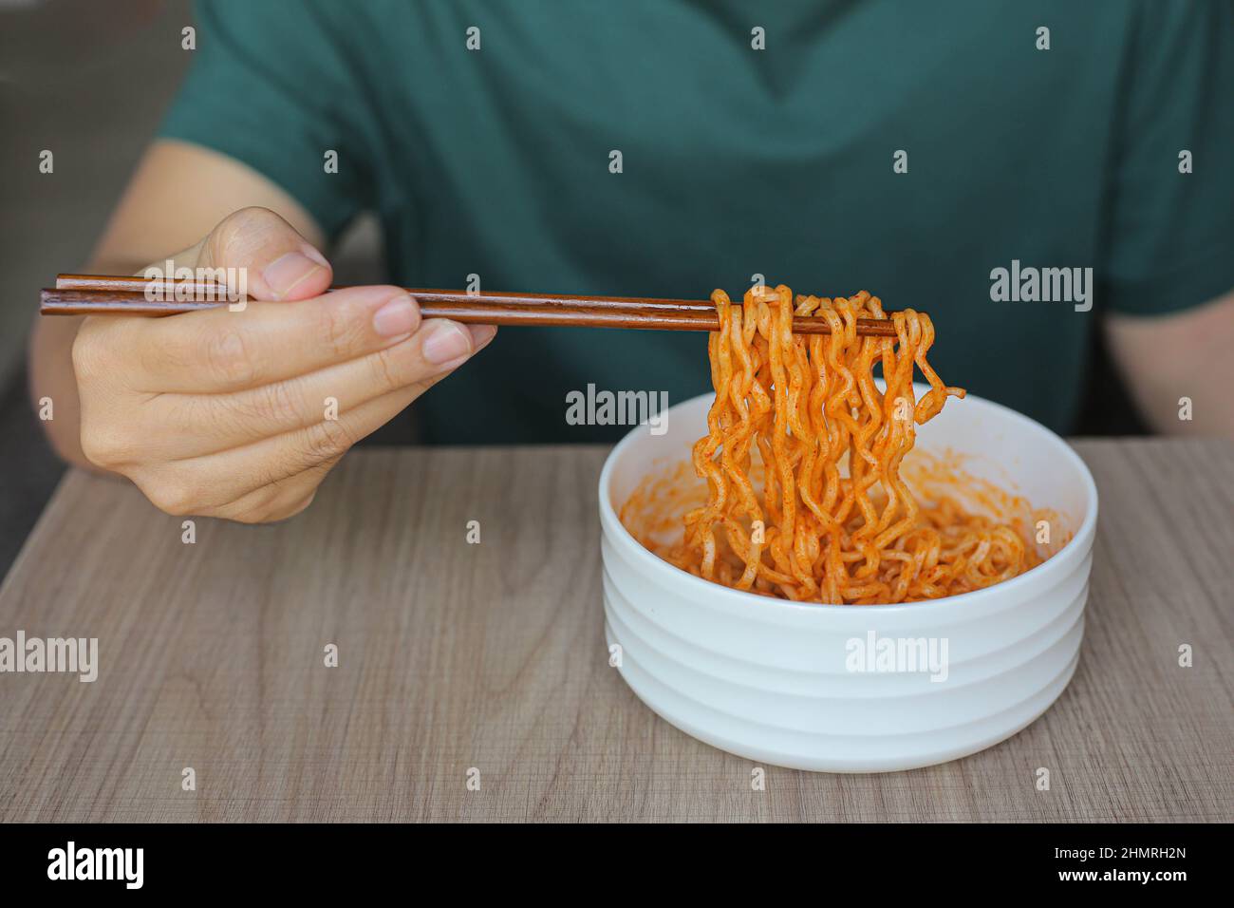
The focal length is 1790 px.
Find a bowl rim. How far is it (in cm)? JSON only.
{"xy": [888, 608], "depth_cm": 44.8}
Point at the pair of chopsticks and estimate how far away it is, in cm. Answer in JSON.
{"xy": [428, 305], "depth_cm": 49.2}
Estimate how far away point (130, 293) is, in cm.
48.9
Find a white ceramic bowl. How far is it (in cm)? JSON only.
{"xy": [814, 649], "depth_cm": 45.7}
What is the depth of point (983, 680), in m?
0.468
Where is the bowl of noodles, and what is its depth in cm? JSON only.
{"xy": [844, 550], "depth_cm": 53.8}
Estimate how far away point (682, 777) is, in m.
0.485
